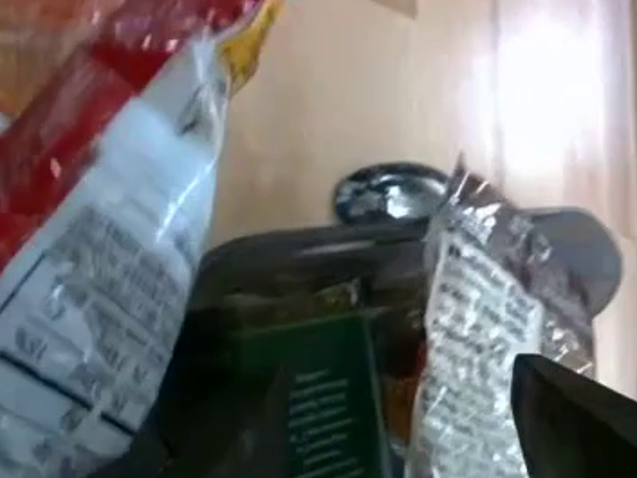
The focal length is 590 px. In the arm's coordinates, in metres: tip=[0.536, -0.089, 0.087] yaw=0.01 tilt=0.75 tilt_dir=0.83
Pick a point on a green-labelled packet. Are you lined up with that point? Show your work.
Green-labelled packet: at (323, 439)
Where the gripper would land if lowered vertically: (399, 391)
Offset right in the image ~ 0.005 m, after correcting for the viewing angle (in raw pixels, the point is left of the landing spot)
Offset up in the image ~ -0.012 m
Image right, in the arm's axes = (cos(yaw), sin(yaw)) = (cos(0.01), sin(0.01)) = (1.000, 0.010)
Image up, in the arm's axes = (-sin(yaw), cos(yaw)) = (-0.010, 1.000)
Move = offset right * image right + offset up * image up = 0.005 * (1.000, 0.010) + (-0.012) * (-0.010, 1.000) = (0.005, -0.012) m
New position = tip + move = (0.536, -0.089) + (0.005, -0.012) = (0.541, -0.101) m
Distance to move = sqrt(0.005**2 + (-0.012)**2) = 0.013 m
Lined up (within 0.02 m)? 0.013 < 0.02, so yes
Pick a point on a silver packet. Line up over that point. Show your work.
Silver packet: at (479, 365)
Where the gripper would land if lowered vertically: (399, 391)
Offset right in the image ~ 0.021 m
Offset up in the image ~ 0.005 m
Image right, in the arm's axes = (cos(yaw), sin(yaw)) = (cos(0.01), sin(0.01)) = (1.000, 0.010)
Image up, in the arm's axes = (-sin(yaw), cos(yaw)) = (-0.010, 1.000)
Move = offset right * image right + offset up * image up = 0.021 * (1.000, 0.010) + 0.005 * (-0.010, 1.000) = (0.021, 0.005) m
New position = tip + move = (0.536, -0.089) + (0.021, 0.005) = (0.557, -0.084) m
Distance to move = sqrt(0.021**2 + 0.005**2) = 0.022 m
Lined up before moving (within 0.02 m)? 0.022 >= 0.02, so no
